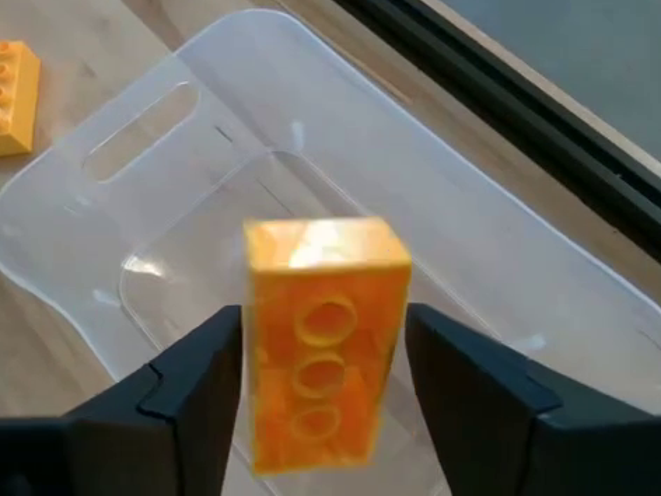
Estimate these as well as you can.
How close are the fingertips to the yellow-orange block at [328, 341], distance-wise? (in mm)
15 mm.
